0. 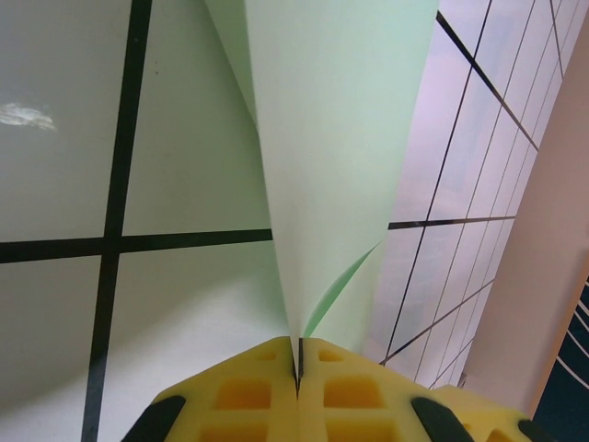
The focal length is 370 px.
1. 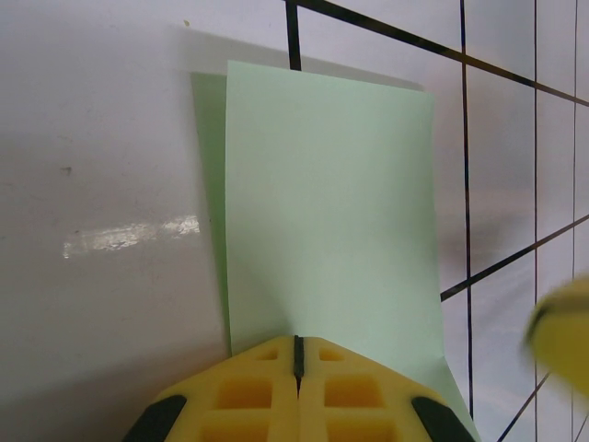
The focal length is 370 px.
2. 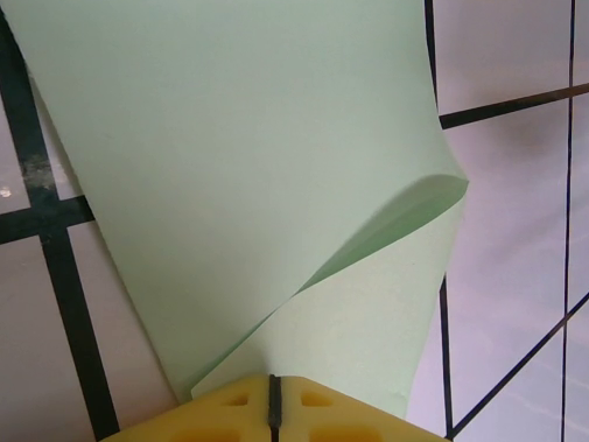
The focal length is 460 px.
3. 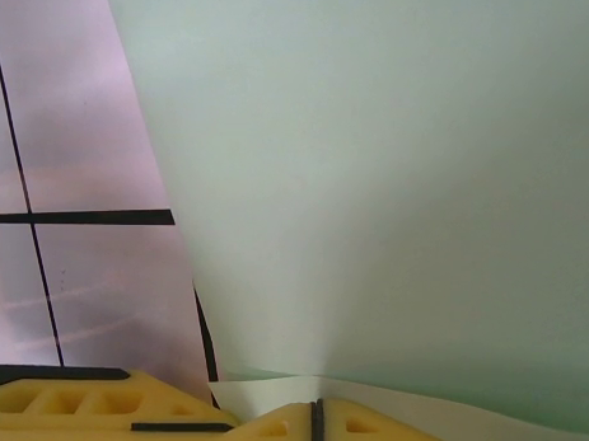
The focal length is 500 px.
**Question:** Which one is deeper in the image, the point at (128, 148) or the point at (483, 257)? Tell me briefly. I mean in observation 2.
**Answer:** That's the point at (483, 257).

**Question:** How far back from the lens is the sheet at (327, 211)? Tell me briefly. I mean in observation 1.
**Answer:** I'd estimate 0.105 m.

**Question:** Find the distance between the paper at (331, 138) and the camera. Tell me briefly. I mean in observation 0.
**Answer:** Around 0.123 m.

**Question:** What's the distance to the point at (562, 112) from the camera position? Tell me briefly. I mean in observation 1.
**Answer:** 0.264 m or so.

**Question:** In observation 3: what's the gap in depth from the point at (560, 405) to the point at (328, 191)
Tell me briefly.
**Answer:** Just about 0.022 m.

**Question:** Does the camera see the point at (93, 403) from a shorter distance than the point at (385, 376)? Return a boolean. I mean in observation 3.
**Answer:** false

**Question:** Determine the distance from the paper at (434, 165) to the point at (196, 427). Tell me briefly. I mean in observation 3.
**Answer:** It comes to 0.072 m.

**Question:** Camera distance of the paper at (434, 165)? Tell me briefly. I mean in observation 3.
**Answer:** 0.072 m.

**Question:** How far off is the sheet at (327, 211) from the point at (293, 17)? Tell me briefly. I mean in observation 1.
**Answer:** Approximately 0.052 m.

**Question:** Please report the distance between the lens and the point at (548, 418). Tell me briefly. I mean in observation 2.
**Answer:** The depth is 0.215 m.

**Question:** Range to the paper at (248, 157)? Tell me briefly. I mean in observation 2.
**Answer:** The camera is 0.086 m from the paper at (248, 157).

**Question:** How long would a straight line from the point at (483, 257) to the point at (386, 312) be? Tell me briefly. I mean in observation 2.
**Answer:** Approximately 0.052 m.

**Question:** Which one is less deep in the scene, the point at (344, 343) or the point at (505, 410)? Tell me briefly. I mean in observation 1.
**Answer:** Closer: the point at (344, 343)

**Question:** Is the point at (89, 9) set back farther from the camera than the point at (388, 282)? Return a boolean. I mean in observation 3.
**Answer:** true

